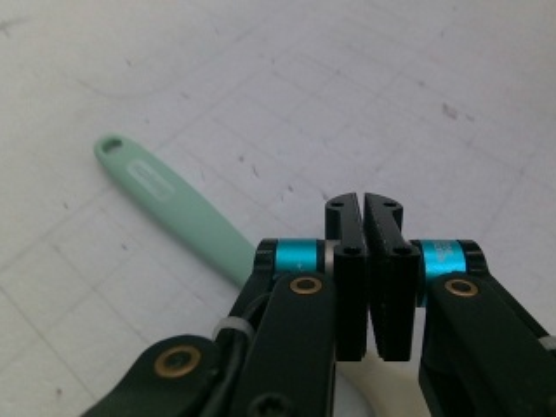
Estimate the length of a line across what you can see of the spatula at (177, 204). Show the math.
Physical size ≈ 1.9 cm
Edge pixels: (160, 225), (191, 188)
Size in pixels = √((191 - 160)² + (225 - 188)²) = 48 px
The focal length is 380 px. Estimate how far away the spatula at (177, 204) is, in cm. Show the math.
Distance from the camera = focal length × physical size / size in pixels = 380 × 1.9 / 48 = 15.0 cm
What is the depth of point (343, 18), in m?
0.211
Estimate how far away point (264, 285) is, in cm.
7.6
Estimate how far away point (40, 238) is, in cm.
13.7
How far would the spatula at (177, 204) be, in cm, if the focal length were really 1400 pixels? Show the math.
Distance from the camera = focal length × physical size / size in pixels = 1400 × 1.9 / 48 = 55.4 cm
